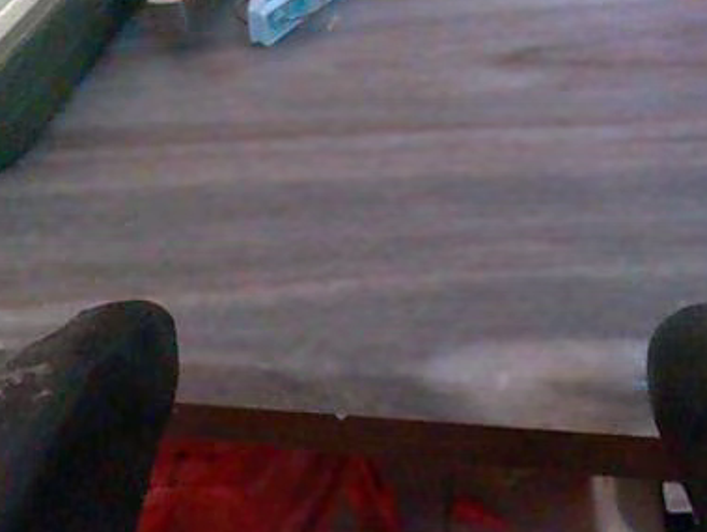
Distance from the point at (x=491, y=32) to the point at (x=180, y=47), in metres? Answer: about 0.092 m
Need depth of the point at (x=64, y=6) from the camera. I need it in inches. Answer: about 8.6 in
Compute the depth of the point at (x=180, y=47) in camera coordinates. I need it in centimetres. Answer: about 23.1 cm
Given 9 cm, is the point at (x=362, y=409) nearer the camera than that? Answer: no
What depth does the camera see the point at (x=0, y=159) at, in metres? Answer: about 0.194 m
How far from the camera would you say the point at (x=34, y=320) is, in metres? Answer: about 0.152 m
